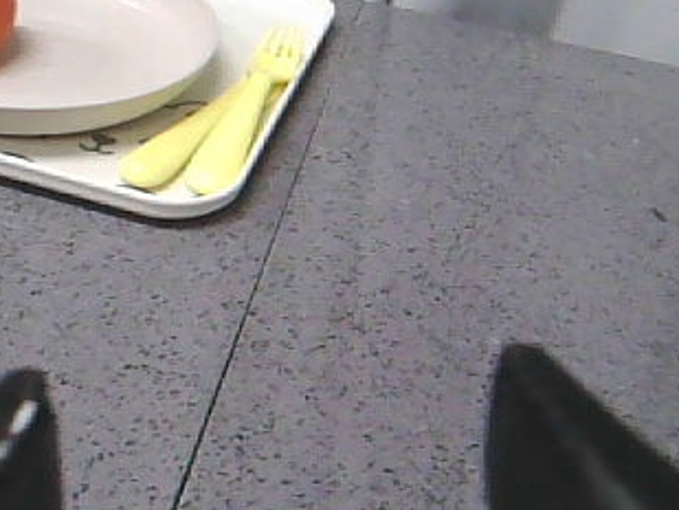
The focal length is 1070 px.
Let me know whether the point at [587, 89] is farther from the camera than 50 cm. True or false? true
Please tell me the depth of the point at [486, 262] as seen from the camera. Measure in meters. 0.459 m
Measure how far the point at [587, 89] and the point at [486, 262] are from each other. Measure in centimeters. 21.1 cm
